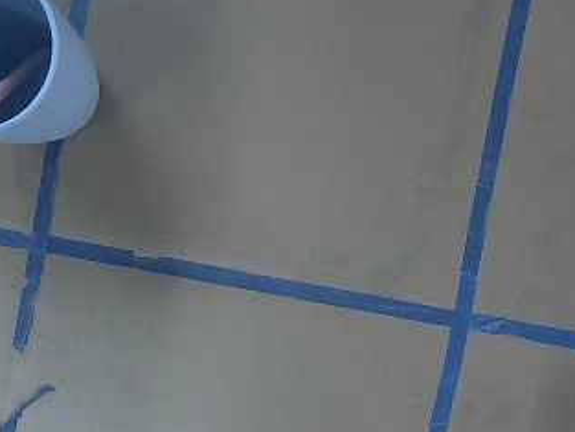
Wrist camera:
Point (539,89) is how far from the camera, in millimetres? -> ~474 millimetres
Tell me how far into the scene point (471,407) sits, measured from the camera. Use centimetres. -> ~46.9 centimetres
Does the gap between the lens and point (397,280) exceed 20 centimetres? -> Yes
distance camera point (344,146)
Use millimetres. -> ~481 millimetres
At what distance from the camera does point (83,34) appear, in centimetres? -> ~49.6 centimetres
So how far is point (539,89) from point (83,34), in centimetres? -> ~25.4 centimetres
